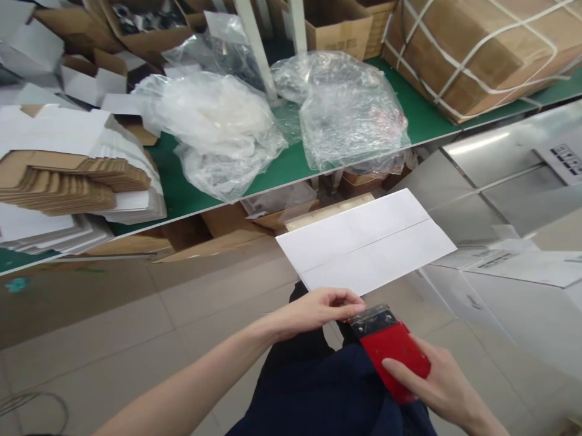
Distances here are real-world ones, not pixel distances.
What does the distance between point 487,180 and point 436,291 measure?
783 mm

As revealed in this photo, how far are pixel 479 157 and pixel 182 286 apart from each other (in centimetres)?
186.1

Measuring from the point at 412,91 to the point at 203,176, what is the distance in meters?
0.92

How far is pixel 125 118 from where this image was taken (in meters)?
0.70

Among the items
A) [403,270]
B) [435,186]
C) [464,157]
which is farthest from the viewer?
[435,186]

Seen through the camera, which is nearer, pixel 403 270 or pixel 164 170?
pixel 403 270

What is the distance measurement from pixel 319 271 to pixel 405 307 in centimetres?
111.5

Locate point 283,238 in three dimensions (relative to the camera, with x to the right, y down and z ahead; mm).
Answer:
(-13, 71, 524)

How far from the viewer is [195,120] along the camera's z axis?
0.54 metres

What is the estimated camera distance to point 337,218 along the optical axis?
19.98 inches

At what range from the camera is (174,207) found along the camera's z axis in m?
0.70

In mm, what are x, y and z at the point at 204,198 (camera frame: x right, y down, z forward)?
(-273, -87, 730)

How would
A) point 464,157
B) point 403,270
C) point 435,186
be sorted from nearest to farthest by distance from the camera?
point 403,270, point 464,157, point 435,186

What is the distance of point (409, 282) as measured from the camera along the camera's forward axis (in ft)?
3.34

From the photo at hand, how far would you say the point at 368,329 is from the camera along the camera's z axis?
0.26m

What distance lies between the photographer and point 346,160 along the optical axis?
0.62 metres

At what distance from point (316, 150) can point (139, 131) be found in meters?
0.54

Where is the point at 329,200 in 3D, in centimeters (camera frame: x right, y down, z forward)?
(30.7, -18.8, 146.1)

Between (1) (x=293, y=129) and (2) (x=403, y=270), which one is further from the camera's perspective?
(1) (x=293, y=129)

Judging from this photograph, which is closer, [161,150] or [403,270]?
[403,270]

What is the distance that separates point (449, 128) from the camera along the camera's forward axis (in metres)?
0.64

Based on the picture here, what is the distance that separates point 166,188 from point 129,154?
0.18 meters

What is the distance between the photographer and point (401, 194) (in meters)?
0.50
